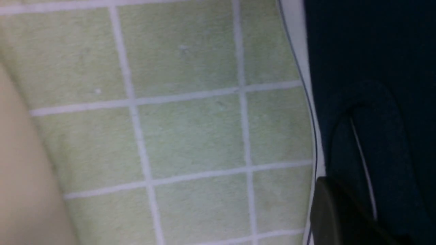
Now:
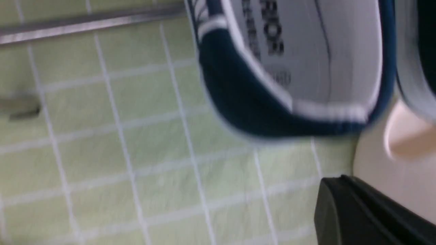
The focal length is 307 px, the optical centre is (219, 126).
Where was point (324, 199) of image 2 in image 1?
on the gripper
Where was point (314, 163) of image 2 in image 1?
out of view
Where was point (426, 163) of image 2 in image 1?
out of view
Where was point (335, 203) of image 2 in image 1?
on the gripper
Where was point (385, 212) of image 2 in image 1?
on the gripper
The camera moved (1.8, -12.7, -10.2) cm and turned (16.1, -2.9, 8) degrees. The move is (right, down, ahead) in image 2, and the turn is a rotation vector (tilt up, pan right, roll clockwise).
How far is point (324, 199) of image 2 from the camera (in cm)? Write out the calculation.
In image 1: it moves with the camera, so can't triangulate
Depth ≈ 10.7 cm
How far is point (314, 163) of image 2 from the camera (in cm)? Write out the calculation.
In image 1: out of view, so can't triangulate
Depth ≈ 24.9 cm
